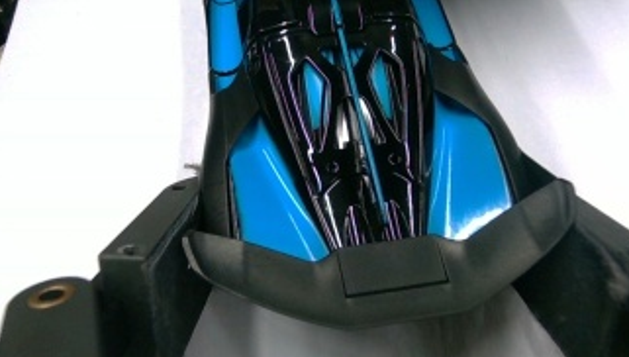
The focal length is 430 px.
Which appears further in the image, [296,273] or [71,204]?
[71,204]

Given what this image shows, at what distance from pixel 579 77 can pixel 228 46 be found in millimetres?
108

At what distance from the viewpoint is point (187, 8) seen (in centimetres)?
14.7

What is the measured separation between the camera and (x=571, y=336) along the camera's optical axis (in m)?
0.07

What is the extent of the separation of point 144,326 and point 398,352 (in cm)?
5.5

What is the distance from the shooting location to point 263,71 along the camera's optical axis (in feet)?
0.28

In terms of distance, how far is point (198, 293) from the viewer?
79 mm

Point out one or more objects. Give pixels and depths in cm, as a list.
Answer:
- blue toy car (349,120): 7.9 cm

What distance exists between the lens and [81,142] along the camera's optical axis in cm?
12.1

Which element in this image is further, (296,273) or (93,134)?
(93,134)

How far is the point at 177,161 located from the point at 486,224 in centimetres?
8.2

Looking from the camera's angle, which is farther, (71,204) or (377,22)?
(71,204)

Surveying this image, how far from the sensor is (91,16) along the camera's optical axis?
14.5 centimetres

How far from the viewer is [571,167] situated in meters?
0.12

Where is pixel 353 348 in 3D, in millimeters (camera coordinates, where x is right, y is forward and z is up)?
(9, 94, -37)

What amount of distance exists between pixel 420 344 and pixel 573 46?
0.11 metres

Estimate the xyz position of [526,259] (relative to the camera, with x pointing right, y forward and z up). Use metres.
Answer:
(0.032, 0.064, -0.012)

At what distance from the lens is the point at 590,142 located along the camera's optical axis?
0.12 metres
